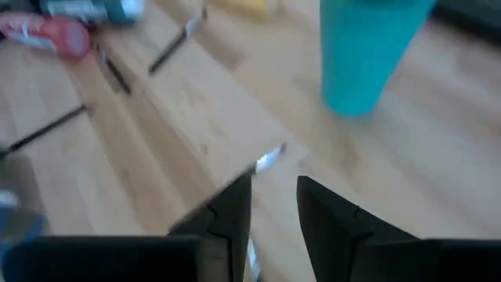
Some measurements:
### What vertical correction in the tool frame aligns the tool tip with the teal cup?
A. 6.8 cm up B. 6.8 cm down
A

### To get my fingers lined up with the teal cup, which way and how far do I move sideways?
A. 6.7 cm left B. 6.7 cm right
B

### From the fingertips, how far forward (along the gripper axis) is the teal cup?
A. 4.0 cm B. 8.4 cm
B

